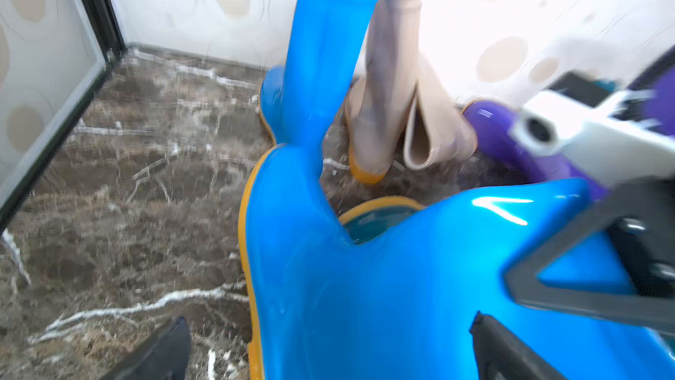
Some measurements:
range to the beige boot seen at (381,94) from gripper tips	0.27m
